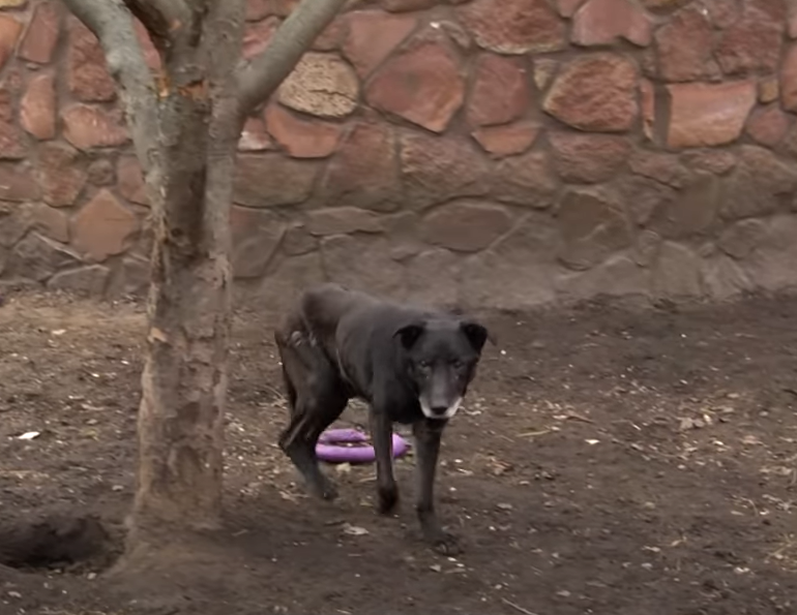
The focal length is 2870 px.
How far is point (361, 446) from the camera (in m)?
10.961
